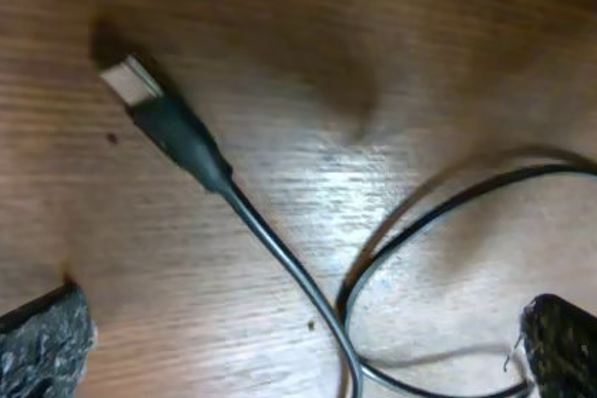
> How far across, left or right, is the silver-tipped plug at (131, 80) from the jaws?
Close to 1.2 in to the left.
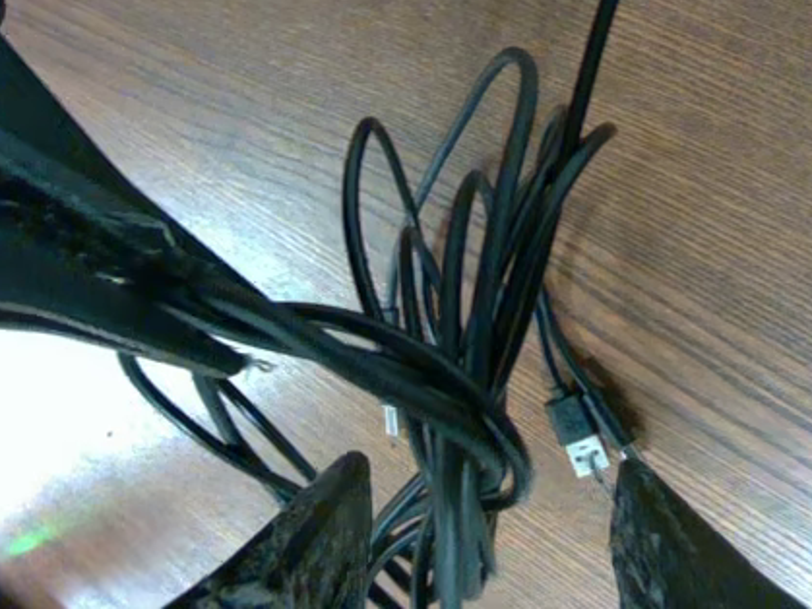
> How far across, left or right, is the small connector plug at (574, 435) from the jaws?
Close to 1.1 in to the right.
